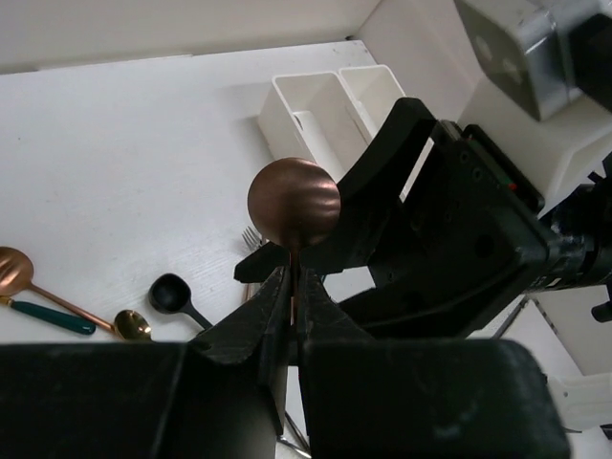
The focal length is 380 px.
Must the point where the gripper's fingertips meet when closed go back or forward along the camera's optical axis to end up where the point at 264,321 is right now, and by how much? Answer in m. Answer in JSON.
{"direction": "back", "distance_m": 0.059}

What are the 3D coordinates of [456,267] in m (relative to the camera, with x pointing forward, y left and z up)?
(0.130, -0.052, -0.011)

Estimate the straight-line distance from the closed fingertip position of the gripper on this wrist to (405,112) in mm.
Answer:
85

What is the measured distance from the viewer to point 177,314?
18.01 inches

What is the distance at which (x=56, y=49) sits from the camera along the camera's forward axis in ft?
1.560

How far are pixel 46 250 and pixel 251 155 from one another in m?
0.309

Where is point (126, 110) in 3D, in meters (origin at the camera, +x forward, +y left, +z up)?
(0.523, 0.256, 0.175)

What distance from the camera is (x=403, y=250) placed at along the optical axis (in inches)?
7.47

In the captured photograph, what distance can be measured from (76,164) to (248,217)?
0.228 metres

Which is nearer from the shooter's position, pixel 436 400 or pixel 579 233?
pixel 436 400

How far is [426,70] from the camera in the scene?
0.802 metres

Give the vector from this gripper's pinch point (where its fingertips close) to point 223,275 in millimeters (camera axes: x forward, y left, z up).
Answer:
(355, 109, -39)

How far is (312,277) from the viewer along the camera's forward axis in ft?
0.420

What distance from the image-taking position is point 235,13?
59.5cm

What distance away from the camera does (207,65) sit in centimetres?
62.5

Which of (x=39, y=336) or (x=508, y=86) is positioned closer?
(x=508, y=86)

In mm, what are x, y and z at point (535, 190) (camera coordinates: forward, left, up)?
(133, -81, 16)

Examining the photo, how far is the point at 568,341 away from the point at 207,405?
38.30 inches

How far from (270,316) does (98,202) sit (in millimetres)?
447

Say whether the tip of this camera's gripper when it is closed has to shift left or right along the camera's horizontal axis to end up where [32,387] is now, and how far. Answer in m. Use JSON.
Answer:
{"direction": "left", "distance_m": 0.018}

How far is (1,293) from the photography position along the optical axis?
37.2cm

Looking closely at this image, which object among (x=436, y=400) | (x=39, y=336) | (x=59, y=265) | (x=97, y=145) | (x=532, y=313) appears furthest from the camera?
(x=532, y=313)

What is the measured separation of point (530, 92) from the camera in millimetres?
118

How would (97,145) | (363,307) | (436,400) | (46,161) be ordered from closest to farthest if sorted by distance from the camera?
(436,400), (363,307), (46,161), (97,145)

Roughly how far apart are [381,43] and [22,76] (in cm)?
69.3

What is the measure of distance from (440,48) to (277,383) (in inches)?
32.85

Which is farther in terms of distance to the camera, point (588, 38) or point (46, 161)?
point (46, 161)
